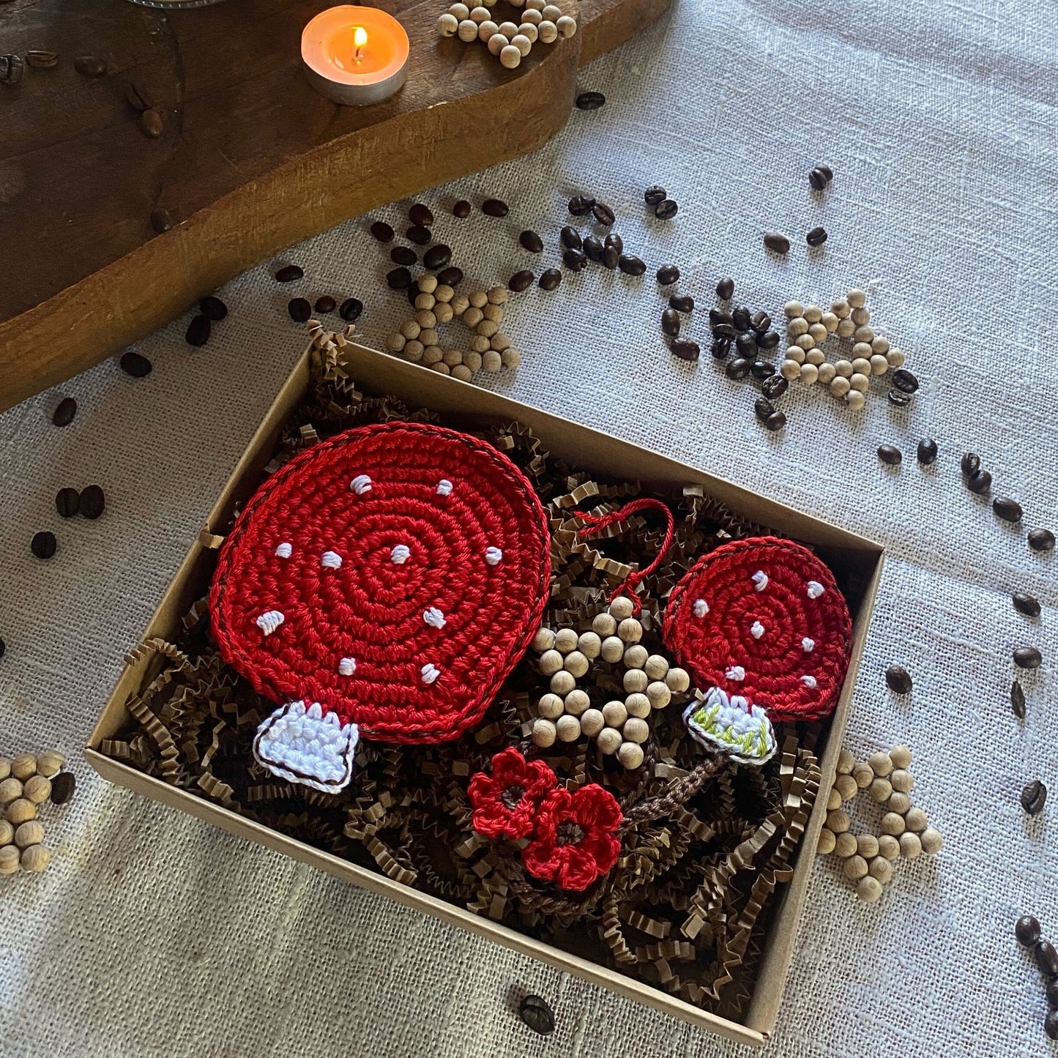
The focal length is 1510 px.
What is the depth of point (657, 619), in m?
0.494
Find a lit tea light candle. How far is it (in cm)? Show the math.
Location: (354, 54)
Endpoints: (302, 40), (406, 68)
Apparent size = √((406 − 302)² + (68 − 40)²) = 108 px
Actual size ≈ 3.8 cm
Distance from the camera = focal length × actual size ÷ apparent size = 1510 × 3.8 ÷ 108 = 53.1 cm
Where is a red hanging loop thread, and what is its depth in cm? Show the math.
Location: (622, 516)
Endpoints: (625, 504), (642, 608)
Apparent size = √((642 − 625)² + (608 − 504)²) = 105 px
Actual size ≈ 3.5 cm
Distance from the camera = focal length × actual size ÷ apparent size = 1510 × 3.5 ÷ 105 = 50.3 cm
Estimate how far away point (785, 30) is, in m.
0.667
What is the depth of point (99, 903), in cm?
49.2
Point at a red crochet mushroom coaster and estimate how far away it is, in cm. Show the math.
Location: (381, 594)
Endpoints: (254, 753), (492, 447)
Apparent size = √((492 − 254)² + (753 − 447)²) = 388 px
Actual size ≈ 12.1 cm
Distance from the camera = focal length × actual size ÷ apparent size = 1510 × 12.1 ÷ 388 = 47.1 cm
